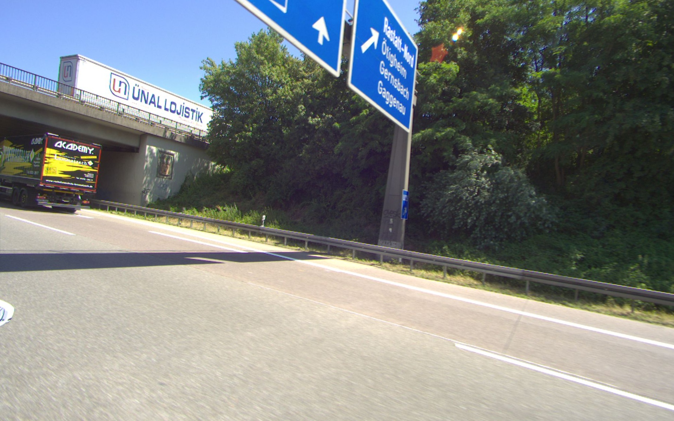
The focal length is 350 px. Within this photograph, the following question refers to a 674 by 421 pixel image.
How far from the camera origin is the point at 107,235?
40.6ft

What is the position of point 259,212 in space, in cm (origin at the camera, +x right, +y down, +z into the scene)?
(-538, -50, 2366)

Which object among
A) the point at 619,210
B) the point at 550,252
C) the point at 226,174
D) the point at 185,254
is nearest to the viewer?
the point at 185,254

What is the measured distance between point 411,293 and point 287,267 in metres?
3.85

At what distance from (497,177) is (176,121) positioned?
29450 mm

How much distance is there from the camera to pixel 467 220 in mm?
16140

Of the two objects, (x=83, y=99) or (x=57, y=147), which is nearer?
(x=57, y=147)

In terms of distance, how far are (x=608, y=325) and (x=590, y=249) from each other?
21.6ft

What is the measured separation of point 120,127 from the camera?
86.8 feet

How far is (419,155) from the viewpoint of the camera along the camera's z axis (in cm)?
2052

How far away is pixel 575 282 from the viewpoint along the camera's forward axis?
10.3 meters

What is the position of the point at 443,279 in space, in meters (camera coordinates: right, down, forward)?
(3.79, 2.07, 12.54)

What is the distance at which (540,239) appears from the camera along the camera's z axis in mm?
14605

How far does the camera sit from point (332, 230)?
1924 centimetres

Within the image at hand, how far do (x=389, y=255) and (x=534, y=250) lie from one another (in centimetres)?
607

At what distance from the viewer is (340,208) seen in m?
21.5

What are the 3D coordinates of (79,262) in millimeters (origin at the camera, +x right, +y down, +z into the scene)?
(-5375, 849, 7202)

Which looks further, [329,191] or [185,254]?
[329,191]

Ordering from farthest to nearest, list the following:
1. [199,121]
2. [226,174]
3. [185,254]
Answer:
1. [199,121]
2. [226,174]
3. [185,254]

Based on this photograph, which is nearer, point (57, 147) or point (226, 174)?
point (57, 147)

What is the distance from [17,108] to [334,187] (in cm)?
2023

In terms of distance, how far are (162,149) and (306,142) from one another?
13.5 m

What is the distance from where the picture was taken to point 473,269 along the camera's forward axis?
11.8 metres
